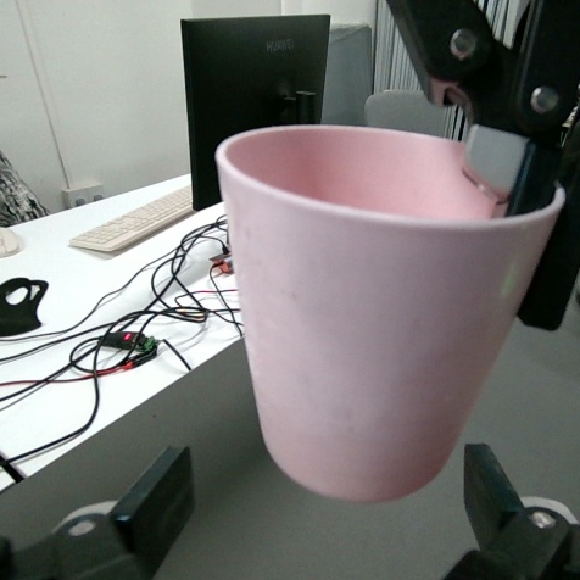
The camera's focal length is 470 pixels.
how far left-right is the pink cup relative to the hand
Right by 16 mm.
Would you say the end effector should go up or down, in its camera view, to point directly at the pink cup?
Up.
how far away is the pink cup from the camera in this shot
114 mm.
